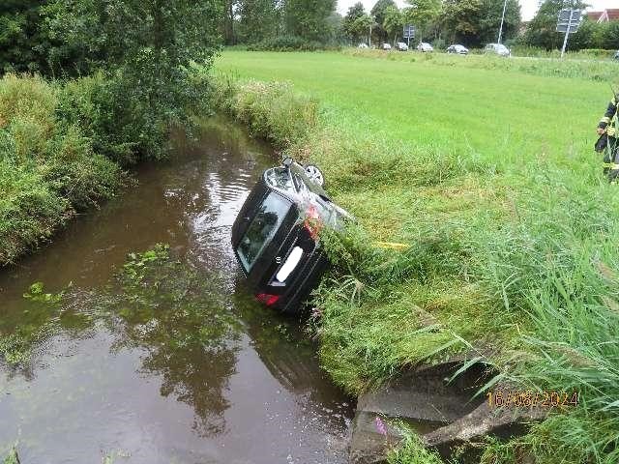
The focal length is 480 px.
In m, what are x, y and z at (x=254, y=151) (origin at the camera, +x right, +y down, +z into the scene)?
(-1.62, -2.40, 14.34)

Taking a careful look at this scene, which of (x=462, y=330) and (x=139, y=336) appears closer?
(x=462, y=330)

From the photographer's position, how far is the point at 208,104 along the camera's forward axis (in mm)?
12977

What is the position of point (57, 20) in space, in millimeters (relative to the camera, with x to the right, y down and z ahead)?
(-5597, -4694, 10734)

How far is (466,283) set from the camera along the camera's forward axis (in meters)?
4.83

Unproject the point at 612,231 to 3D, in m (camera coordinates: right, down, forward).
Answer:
(2.58, 0.00, 4.11)

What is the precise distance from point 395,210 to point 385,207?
0.86 ft

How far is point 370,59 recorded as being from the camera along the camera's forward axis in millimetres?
40906

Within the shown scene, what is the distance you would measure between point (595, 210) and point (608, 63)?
2869 centimetres

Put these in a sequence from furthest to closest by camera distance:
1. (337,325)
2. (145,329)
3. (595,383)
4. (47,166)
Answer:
(47,166)
(145,329)
(337,325)
(595,383)

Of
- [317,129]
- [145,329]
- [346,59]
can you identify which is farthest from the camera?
[346,59]

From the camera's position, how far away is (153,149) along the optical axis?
12.5 metres

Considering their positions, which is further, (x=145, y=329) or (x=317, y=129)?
(x=317, y=129)

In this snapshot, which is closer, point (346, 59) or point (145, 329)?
point (145, 329)

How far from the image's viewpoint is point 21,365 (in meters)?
5.39

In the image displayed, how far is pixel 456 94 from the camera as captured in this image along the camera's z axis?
18.3 metres

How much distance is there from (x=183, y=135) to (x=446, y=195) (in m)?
11.1

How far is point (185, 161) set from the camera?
44.2 feet

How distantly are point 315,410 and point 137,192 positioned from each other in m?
7.89

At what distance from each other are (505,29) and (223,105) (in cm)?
4930

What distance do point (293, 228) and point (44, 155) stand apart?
6393mm

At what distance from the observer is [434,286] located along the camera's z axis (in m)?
5.02

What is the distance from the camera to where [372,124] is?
498 inches
